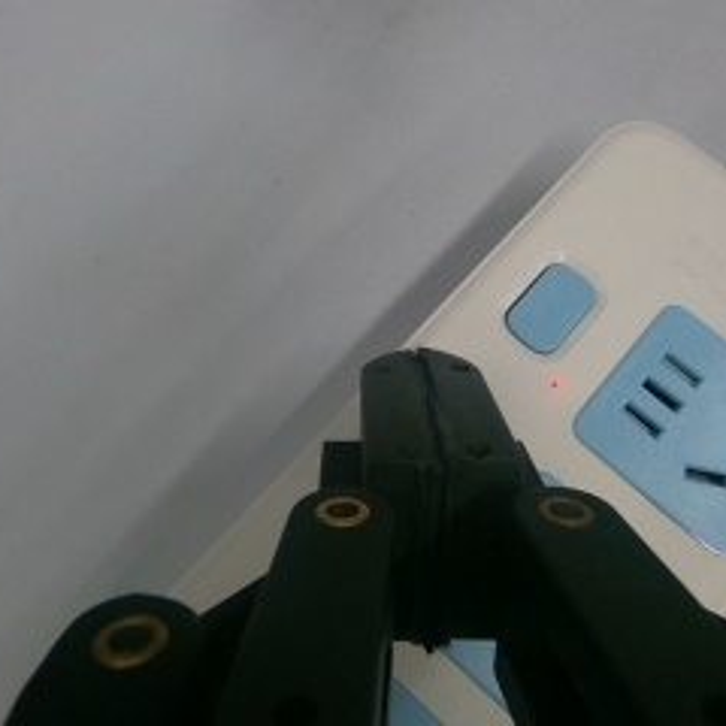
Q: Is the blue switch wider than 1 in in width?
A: Nope.
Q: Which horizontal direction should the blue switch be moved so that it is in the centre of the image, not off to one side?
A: Left.
